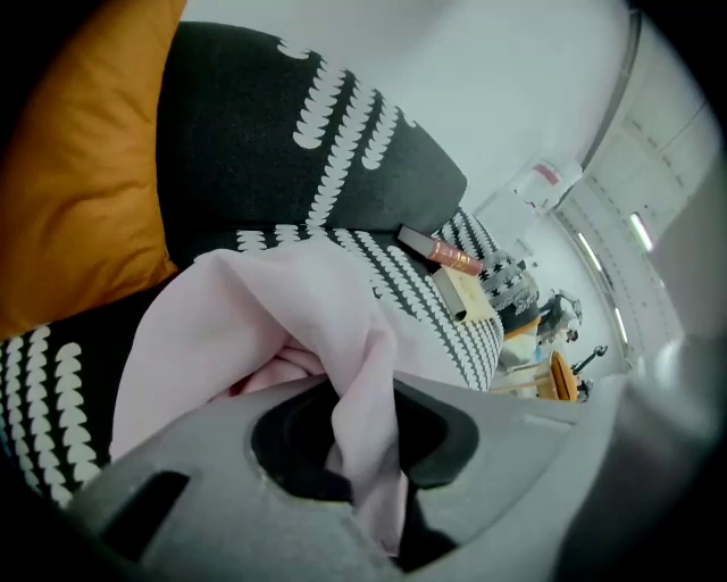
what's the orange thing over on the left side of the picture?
it's a puffy orange cushion.
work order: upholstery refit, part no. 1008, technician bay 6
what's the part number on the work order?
it's 1008
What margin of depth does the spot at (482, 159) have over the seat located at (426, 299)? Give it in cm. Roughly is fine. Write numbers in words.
seventeen centimetres
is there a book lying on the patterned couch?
yes, there is
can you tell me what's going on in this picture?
a gripper is holding a pale pink cloth over a black and white patterned couch with an orange cushion and books on it, with a bright room in the background.
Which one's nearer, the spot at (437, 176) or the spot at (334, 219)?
the spot at (334, 219)
